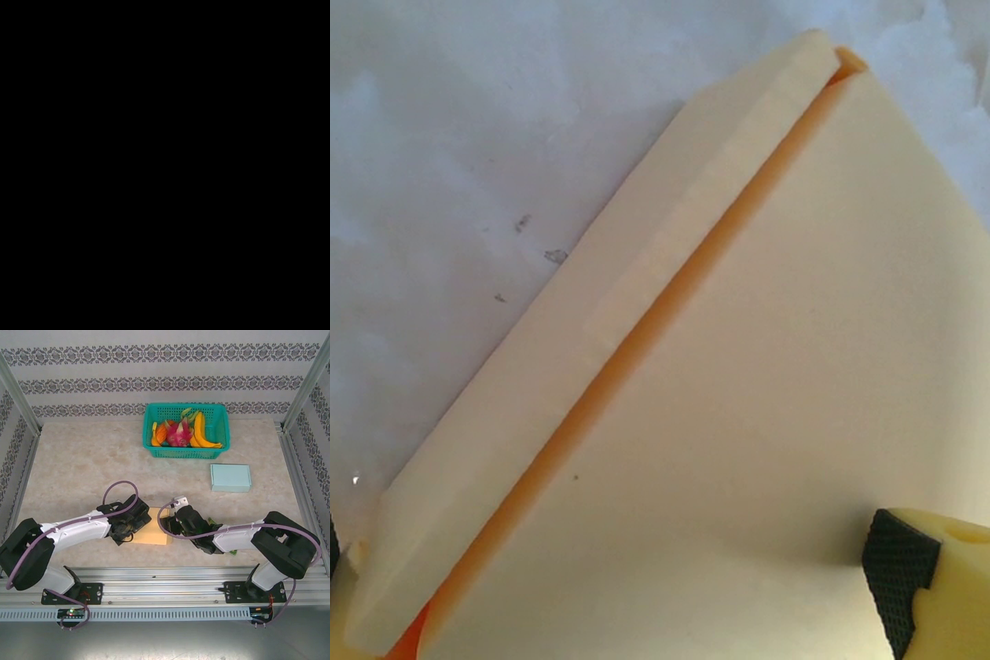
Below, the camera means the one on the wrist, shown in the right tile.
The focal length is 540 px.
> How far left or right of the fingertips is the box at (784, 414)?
Right: 0.028 meters
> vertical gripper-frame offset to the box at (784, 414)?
Up: 0.025 meters
